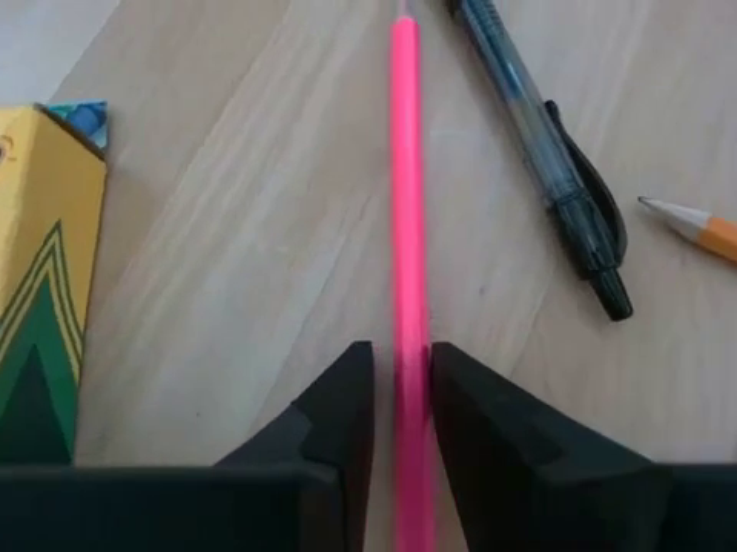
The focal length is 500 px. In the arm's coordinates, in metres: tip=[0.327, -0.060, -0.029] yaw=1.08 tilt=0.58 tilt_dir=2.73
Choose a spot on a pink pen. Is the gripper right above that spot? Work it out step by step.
Pink pen: pixel (404, 200)
Spot straight below the gripper: (406, 366)
Gap right in the picture ≈ 0.000 m
Gap up in the picture ≈ 0.035 m
Picture right, in the arm's axes = (cos(yaw), sin(yaw)) = (cos(1.08), sin(1.08)) = (0.471, 0.882)
Picture up, in the arm's axes = (-sin(yaw), cos(yaw)) = (-0.882, 0.471)
Move = gap right * picture right + gap up * picture up = 0.000 * (0.471, 0.882) + 0.035 * (-0.882, 0.471) = (-0.031, 0.016) m
Target = tip + move = (0.327, -0.060) + (-0.031, 0.016) = (0.296, -0.044) m
Length of the move = sqrt((-0.031)^2 + 0.016^2) = 0.035 m
Lined up (within 0.02 m)? 0.035 >= 0.02, so no
